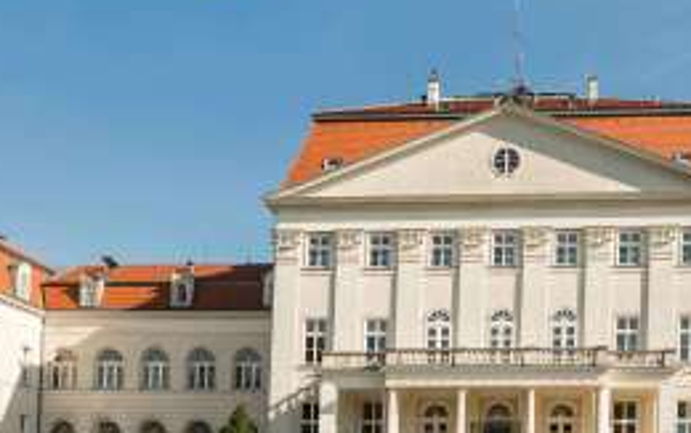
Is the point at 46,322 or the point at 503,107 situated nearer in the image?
the point at 503,107

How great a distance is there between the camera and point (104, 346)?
5301 centimetres

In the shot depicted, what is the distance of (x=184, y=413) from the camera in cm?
5160

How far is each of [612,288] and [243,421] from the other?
40.9ft

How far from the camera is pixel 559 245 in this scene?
44663 millimetres

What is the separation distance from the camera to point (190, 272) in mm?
53317

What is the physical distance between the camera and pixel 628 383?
41.9 meters

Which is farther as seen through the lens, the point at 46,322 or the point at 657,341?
the point at 46,322

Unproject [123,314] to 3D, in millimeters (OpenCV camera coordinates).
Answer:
(-8175, 3665, 53000)

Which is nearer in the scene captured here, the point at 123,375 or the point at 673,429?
the point at 673,429

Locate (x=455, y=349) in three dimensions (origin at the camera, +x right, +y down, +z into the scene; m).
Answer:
(3.48, 4.20, 43.42)

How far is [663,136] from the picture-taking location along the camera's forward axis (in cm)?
4523

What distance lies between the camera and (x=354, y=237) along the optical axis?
46430 millimetres

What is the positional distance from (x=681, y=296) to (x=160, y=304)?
789 inches

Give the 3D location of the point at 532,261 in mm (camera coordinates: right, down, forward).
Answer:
(6099, 1479, 44540)

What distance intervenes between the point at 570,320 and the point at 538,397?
277 centimetres

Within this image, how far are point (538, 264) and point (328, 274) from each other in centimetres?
717

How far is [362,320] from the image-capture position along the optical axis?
151 ft

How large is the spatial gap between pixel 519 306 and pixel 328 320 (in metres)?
6.51

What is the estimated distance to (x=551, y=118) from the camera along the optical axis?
4496cm

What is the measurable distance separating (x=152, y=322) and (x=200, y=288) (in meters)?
2.15
